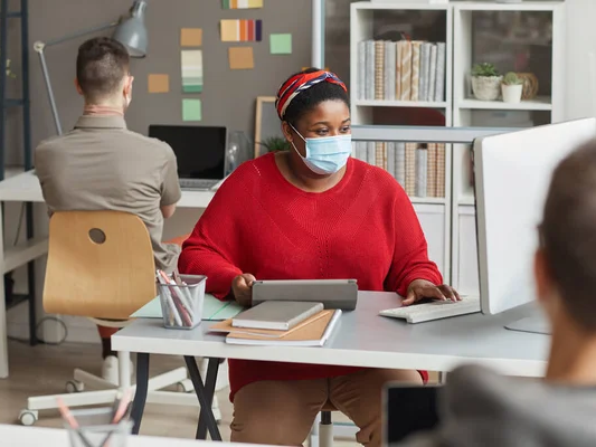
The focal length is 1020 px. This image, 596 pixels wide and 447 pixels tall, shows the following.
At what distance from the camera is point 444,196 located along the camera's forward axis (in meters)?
3.89

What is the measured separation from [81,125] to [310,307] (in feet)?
4.90

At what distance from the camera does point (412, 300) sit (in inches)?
86.4

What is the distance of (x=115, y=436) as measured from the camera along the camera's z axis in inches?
45.9

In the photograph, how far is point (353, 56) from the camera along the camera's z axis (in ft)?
12.8

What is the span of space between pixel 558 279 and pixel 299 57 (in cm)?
354

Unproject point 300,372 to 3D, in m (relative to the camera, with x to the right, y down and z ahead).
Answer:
(0.00, 0.33, 2.22)

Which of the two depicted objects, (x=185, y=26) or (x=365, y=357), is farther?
(x=185, y=26)

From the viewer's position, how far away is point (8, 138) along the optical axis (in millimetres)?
4529

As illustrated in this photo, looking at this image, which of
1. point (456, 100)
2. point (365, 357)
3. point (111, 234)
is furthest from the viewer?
point (456, 100)

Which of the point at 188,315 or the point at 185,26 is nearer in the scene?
the point at 188,315

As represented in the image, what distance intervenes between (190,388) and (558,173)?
3.01m

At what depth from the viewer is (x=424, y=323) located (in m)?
2.06

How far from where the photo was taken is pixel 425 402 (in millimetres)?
1591

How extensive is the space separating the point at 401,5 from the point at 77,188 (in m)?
1.46

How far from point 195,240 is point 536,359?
2.89 ft

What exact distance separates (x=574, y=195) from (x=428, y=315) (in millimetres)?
1314

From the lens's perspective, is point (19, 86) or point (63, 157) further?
point (19, 86)

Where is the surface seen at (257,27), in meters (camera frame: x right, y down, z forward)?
(-0.17, -0.83, 4.28)

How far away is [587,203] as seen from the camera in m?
0.77

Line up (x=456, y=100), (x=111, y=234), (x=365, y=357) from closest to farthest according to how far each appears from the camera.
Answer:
(x=365, y=357)
(x=111, y=234)
(x=456, y=100)

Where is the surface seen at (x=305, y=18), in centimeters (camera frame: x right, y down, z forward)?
(3, -85, 423)

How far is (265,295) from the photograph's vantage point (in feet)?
6.95
